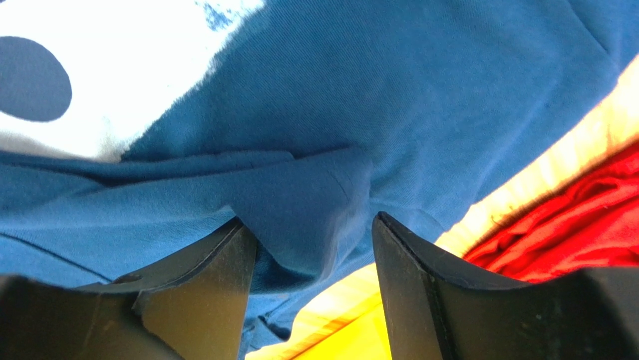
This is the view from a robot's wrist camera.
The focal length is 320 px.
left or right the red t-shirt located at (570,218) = Right
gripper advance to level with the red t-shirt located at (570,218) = 4.5cm
